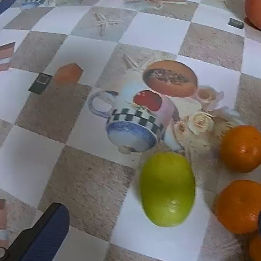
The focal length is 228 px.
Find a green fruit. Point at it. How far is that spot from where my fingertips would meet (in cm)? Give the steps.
Where the fingertips would meet: pixel (161, 197), depth ~ 13.1 cm
Green fruit: pixel (167, 189), depth ~ 14.0 cm
Forward = object depth - fingertip depth = 14.0 - 13.1 = 0.9 cm
Right of the fingertips ~ 0.4 cm
Down from the fingertips ~ -0.2 cm
Straight-line distance = sqrt(forward**2 + right**2 + down**2) = sqrt(0.9**2 + 0.4**2 + (-0.2)**2) = 1.0 cm
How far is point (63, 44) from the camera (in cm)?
23.1
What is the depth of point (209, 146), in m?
0.188
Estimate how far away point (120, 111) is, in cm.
19.8
